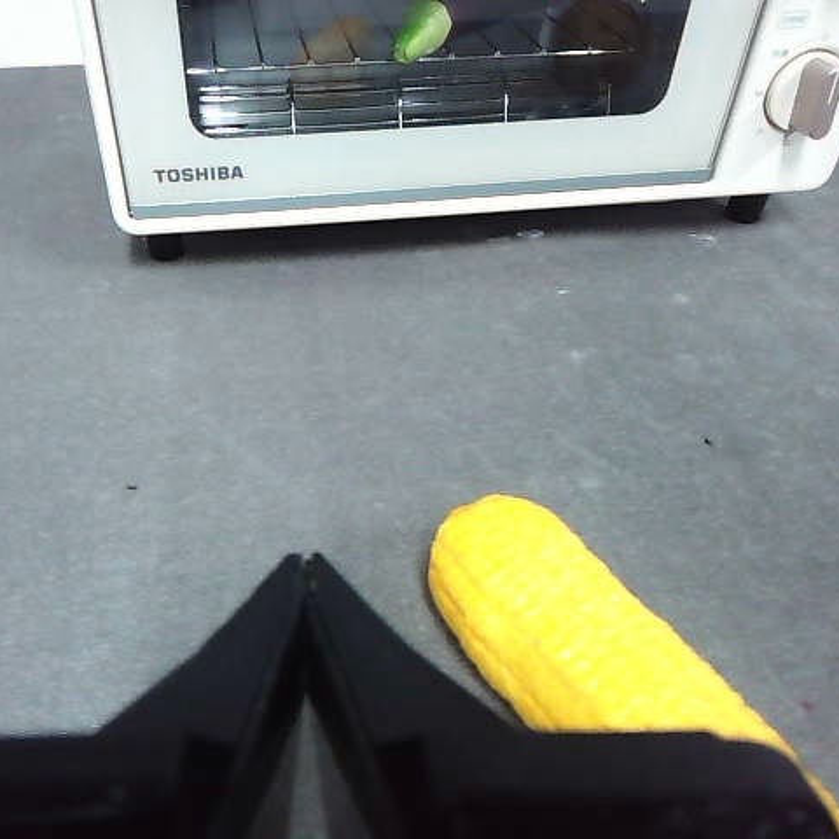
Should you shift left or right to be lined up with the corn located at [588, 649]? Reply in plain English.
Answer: With respect to the fingers, the corn located at [588, 649] is located on the right.
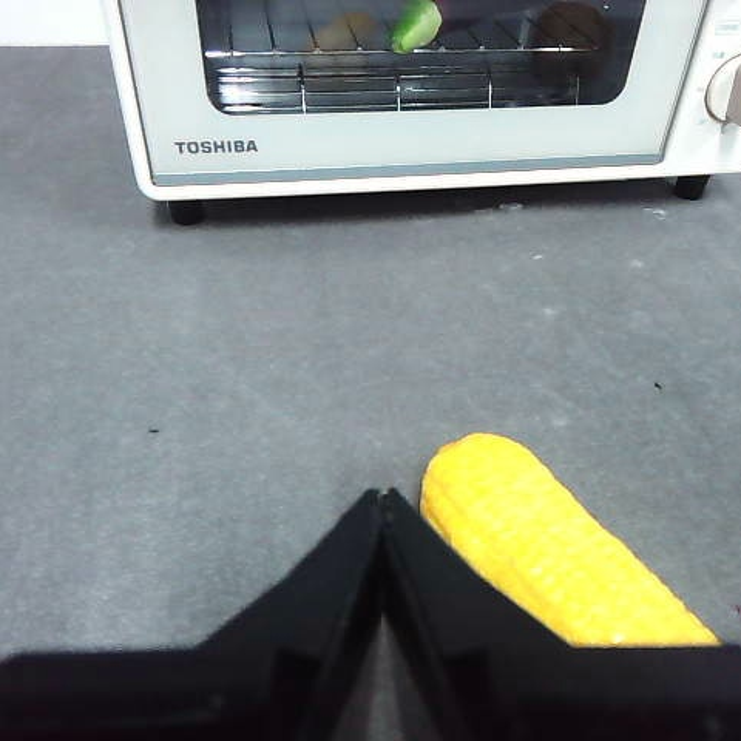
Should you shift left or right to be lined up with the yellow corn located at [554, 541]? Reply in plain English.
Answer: With respect to the fingers, the yellow corn located at [554, 541] is located on the right.
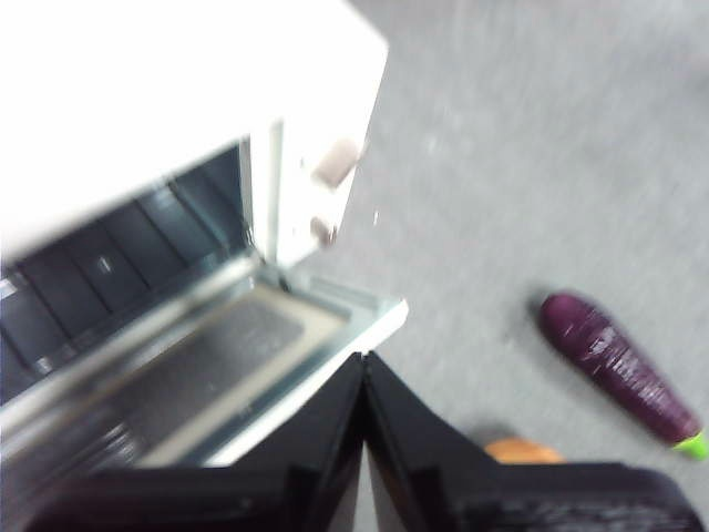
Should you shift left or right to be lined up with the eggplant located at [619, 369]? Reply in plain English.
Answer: With respect to the fingers, the eggplant located at [619, 369] is located on the right.
